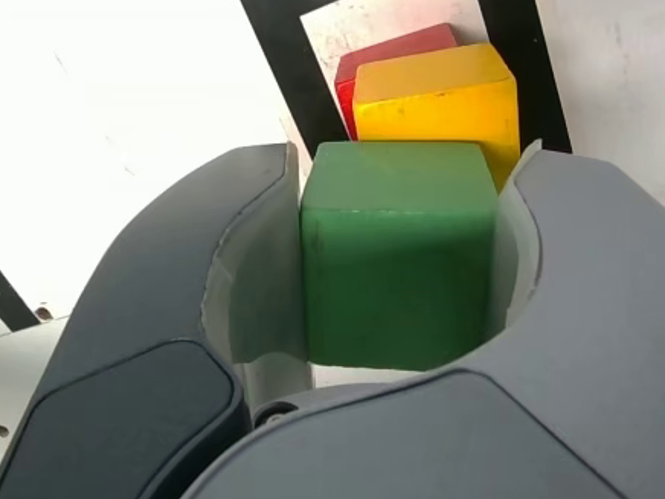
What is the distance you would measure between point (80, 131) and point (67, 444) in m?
0.208

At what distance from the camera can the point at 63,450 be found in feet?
0.209

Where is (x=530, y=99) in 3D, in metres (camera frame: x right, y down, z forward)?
(0.074, -0.056, 0.223)

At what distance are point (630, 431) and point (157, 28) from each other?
0.693 ft

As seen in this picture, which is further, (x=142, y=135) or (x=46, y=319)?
(x=46, y=319)

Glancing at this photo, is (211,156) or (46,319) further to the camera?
(46,319)

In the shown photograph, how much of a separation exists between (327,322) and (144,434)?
0.060 m

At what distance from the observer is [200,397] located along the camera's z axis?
6.8 centimetres

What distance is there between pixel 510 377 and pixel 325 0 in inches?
7.04

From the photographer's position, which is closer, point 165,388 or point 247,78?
point 165,388

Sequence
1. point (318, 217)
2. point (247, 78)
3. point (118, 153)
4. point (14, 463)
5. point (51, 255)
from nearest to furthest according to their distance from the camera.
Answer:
1. point (14, 463)
2. point (318, 217)
3. point (247, 78)
4. point (118, 153)
5. point (51, 255)

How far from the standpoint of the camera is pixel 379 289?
4.58 inches

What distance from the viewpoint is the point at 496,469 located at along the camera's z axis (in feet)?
0.184

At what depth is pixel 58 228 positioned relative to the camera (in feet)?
0.886

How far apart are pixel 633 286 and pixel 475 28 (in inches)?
6.32

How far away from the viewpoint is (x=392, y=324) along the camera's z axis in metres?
0.120

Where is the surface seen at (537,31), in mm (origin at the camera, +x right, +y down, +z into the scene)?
(73, -77, 210)

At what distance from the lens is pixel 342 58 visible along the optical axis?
0.714ft

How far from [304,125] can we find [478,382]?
18.4 centimetres

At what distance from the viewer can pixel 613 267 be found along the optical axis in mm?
77

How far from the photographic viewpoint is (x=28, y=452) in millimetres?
64

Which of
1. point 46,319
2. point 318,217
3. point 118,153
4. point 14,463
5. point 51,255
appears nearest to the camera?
point 14,463

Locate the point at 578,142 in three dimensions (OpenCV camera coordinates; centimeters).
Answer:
(9.4, -4.1, 23.0)
